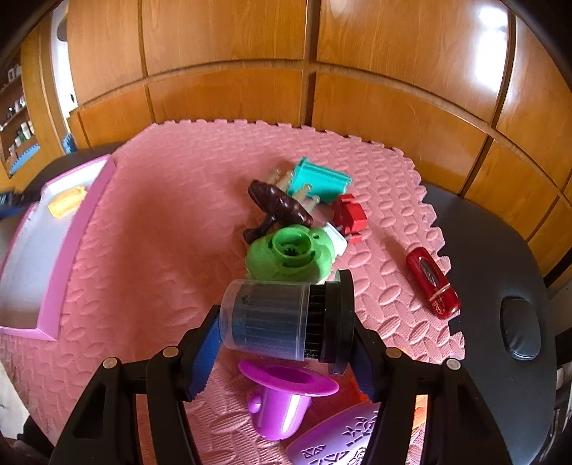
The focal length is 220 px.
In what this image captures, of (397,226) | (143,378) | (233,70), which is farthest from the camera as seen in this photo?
(233,70)

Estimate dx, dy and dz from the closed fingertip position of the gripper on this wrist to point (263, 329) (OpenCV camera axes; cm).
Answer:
(-0.9, 0.1, -3.2)

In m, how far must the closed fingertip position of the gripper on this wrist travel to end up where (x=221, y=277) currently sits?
0.072

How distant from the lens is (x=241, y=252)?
0.195m

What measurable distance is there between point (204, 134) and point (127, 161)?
152mm

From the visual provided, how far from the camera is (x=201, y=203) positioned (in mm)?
233

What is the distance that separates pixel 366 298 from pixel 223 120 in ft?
1.428

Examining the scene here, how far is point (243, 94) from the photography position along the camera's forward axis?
1.165 ft

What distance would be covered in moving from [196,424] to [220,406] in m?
0.023

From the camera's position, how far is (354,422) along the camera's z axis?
0.296 feet

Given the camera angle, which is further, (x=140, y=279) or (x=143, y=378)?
(x=140, y=279)

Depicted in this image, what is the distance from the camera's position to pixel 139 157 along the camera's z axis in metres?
0.306

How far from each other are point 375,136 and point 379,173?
0.131 meters

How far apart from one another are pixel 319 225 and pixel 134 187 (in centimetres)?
25.7

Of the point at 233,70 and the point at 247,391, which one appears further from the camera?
the point at 233,70

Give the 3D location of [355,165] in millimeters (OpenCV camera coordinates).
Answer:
(111, -125, 300)

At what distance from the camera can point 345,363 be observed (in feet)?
0.277

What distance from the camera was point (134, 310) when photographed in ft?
0.496

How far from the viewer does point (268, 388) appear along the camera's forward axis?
0.320 feet

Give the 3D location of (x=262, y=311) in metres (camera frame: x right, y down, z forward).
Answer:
(-0.009, 0.029, 0.101)

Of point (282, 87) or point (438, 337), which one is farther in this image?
point (282, 87)

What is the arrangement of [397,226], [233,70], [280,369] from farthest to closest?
[233,70] > [397,226] > [280,369]

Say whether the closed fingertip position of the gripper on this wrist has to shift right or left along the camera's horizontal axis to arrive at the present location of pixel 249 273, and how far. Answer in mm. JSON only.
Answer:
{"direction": "left", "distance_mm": 24}

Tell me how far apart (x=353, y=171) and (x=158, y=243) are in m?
0.266

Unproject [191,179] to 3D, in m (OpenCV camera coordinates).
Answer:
(-0.119, -0.093, 0.262)

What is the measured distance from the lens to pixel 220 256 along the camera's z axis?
7.54 inches

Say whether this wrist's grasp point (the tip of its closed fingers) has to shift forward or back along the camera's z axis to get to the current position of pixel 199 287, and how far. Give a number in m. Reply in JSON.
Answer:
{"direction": "forward", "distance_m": 0.042}
